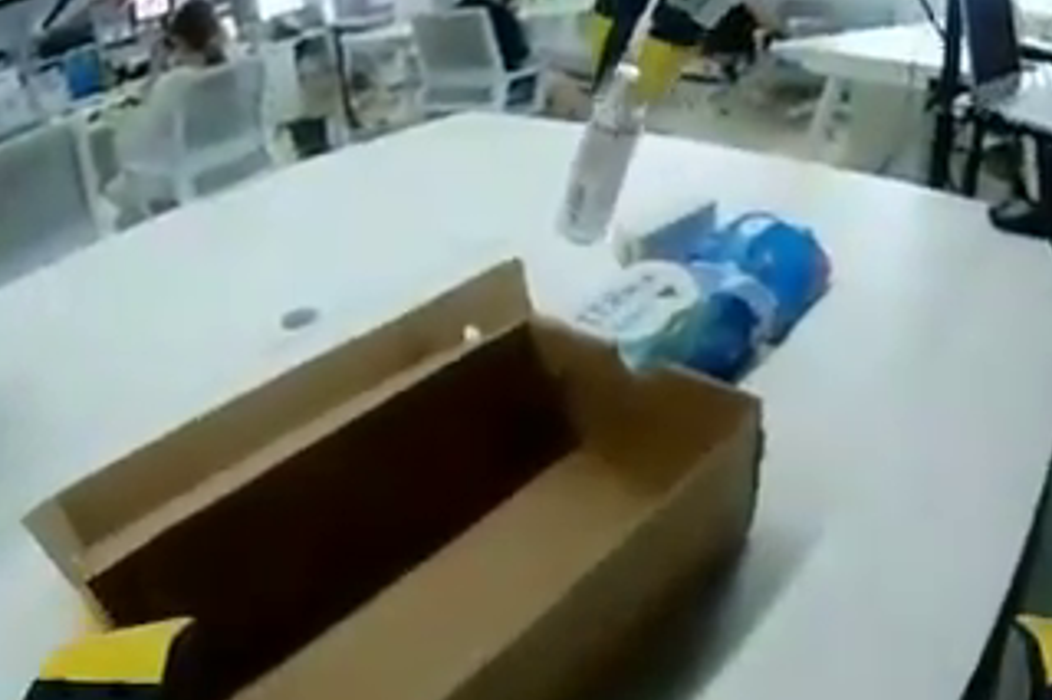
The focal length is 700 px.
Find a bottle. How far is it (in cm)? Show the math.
Location: (613, 133)
Edges: (576, 242), (627, 89)
Size in pixels = sqrt((627 - 576)**2 + (242 - 89)**2) = 161 px
True size ~ 10.6 cm
Distance from the camera = focal length * true size / size in pixels = 700 * 10.6 / 161 = 46.1 cm
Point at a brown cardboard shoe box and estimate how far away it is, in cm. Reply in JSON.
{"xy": [415, 543], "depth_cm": 36.4}
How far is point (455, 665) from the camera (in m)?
0.299
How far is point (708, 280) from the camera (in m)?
0.492
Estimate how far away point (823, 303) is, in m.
0.587
